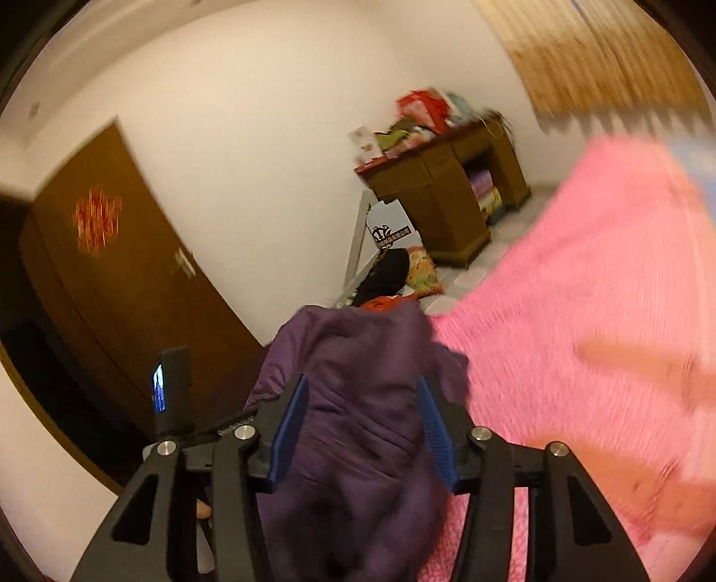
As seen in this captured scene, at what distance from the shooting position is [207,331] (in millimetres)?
1170

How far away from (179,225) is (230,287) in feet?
1.497

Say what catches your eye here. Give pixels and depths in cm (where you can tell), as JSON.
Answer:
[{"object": "pink blanket", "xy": [582, 340], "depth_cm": 22.5}, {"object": "brown door", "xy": [117, 278]}]

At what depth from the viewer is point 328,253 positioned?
164.4 centimetres

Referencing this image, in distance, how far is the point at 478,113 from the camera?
5.190 ft

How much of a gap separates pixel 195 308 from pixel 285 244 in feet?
2.051

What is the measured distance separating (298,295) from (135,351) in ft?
3.215

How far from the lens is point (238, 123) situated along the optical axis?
122.4 centimetres

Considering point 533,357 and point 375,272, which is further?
point 375,272

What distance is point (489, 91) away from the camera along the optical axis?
1.459m

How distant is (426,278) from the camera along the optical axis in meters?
1.510

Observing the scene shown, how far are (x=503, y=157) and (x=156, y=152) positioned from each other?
2.231 m

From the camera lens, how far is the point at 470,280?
4.614ft

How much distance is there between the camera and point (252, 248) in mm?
1419

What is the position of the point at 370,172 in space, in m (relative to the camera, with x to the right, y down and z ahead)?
(0.060, -0.841, 1.599)

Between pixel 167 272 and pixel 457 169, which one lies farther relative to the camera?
pixel 457 169

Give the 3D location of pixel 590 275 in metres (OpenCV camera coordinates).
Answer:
(0.316, -0.042, 0.281)

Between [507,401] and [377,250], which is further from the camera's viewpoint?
[377,250]
